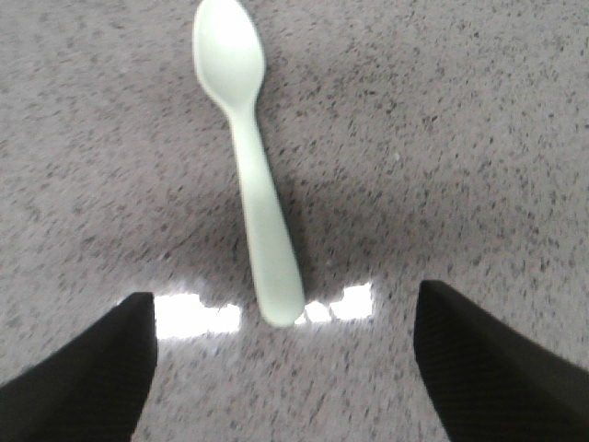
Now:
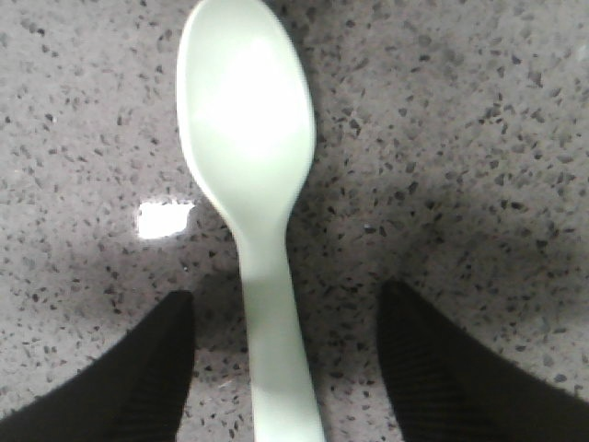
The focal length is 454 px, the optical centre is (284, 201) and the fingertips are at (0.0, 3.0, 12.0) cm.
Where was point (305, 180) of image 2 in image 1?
[263, 78]
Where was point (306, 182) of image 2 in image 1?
[263, 81]
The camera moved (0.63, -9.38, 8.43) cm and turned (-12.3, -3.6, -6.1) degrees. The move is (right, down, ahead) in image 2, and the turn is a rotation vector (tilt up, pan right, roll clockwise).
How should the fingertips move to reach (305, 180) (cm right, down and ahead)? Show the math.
Same point in image 1: (263, 78)
Lens distortion: small
With the camera's turn undone = (263, 78) rotated by (12.3, 3.6, 6.1) degrees = (311, -35)
Shift in y = -35 - 180 = -215 px
Pixels from centre = -35 - 201 = -236 px
Depth = (focal length * move down - pixels from centre * move ahead) / shift = (454 * (-9.38) - (-236) * 8.43) / (-215) = (-4258.52 - (-1989.48)) / (-215) = -2269.04 / (-215) = 10.6 cm
Right of the camera = (x - centre x) * depth / focal length = (305 - 284) * 10.6 / 454 = 0.5 cm
Down from the camera = (y - centre y) * depth / focal length = (180 - 201) * 10.6 / 454 = -0.5 cm
From the fingertips = (right, down, depth) - fingertips = (0.5, -0.5, 10.6) - (0.0, 3.0, 12.0) = (0.5, -3.5, -1.4) cm
If I closed now, would that point be between the fingertips? no
